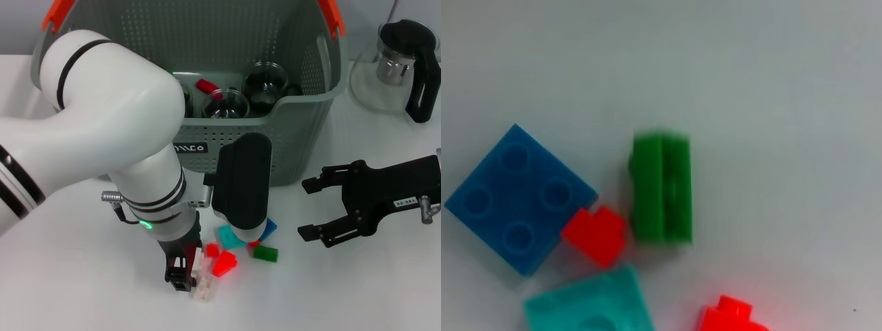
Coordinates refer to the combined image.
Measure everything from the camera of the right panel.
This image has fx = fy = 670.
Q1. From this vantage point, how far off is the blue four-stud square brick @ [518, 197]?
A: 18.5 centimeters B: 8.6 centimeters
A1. A

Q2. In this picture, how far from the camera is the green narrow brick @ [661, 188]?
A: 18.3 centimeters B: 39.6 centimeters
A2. A

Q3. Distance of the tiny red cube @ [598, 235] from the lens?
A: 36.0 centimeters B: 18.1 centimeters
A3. B

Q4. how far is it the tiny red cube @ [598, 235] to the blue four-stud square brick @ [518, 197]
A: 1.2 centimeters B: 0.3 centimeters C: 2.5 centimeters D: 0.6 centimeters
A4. C

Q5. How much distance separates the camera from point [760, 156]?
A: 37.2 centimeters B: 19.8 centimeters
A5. B

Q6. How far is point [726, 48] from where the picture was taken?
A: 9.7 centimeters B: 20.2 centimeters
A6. B

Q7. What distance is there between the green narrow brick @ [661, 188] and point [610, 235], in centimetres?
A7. 1.9 centimeters

